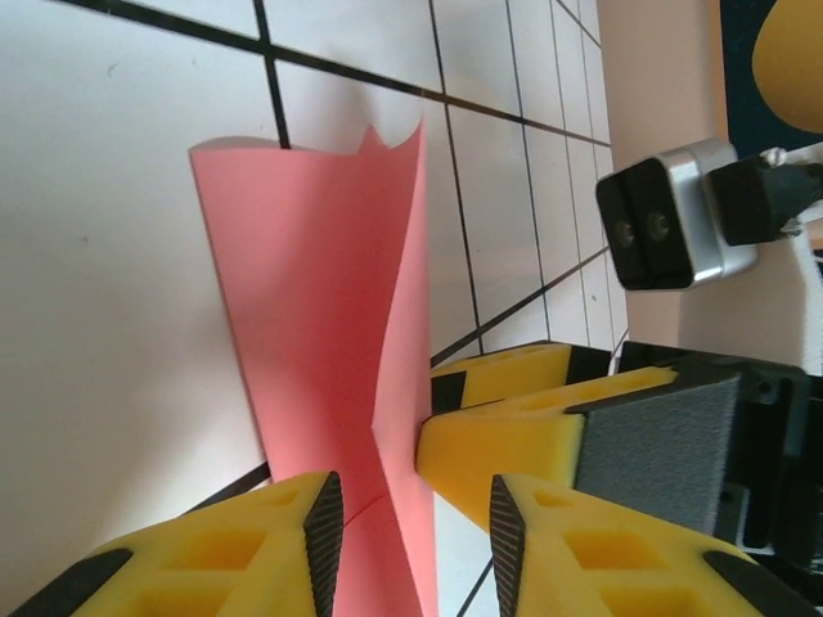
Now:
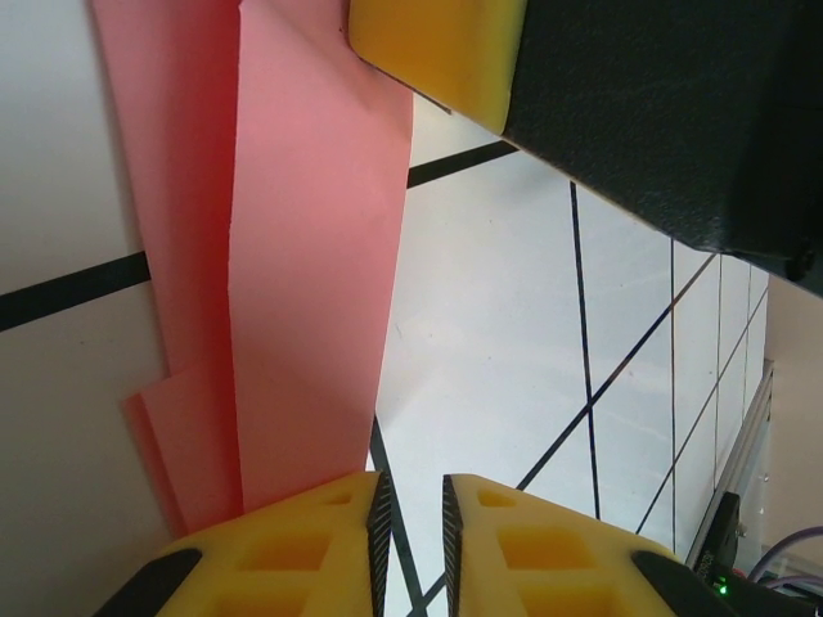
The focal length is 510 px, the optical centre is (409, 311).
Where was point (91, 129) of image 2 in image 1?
[238, 401]
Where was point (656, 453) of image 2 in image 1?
hidden
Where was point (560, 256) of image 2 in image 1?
hidden
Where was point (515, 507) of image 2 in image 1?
on the gripper
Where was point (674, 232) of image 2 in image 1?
moved
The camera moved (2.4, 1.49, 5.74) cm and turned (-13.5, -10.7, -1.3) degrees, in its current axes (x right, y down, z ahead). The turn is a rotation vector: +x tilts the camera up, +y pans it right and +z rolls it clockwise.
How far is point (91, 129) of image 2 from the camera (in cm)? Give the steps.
In image 1: (238, 401)
Lens distortion: small
With the camera's turn undone = (238, 401) rotated by (13.5, 10.7, 1.3) degrees = (340, 276)
Parallax in x = 340 − 91 = 249 px
Pixels from centre = 340 − 409 = -69 px
Depth = (focal length × move right − pixels from centre × move ahead) / parallax = (510 × 2.4 − (-69) × 5.74) / 249 = (1224 − (-396.06)) / 249 = 1620.06 / 249 = 6.5 cm
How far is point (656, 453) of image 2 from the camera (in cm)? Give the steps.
In image 1: hidden, so can't triangulate
Depth ≈ 26.2 cm
